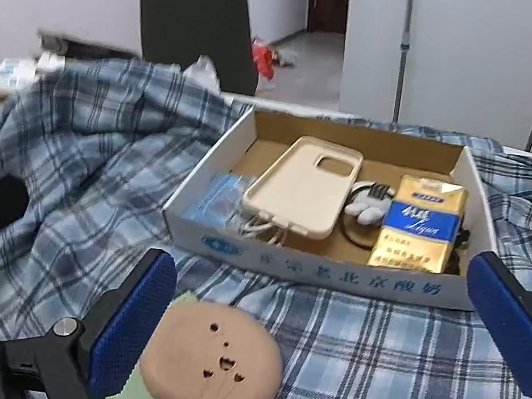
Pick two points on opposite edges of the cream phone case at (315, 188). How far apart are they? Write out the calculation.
True size ≈ 7.6 cm
Edges: (269, 166), (345, 202)
Size in the image = √((345 - 269)² + (202 - 166)²) = 84 px
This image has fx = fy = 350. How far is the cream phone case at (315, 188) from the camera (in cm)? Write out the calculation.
Distance = focal length · true size / size in the image = 350 · 7.6 / 84 = 31.7 cm
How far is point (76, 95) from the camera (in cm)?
33.7
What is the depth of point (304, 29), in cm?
416.8
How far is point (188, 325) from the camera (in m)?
0.18
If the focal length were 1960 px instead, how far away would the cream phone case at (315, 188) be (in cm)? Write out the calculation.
Distance = focal length · true size / size in the image = 1960 · 7.6 / 84 = 177.3 cm
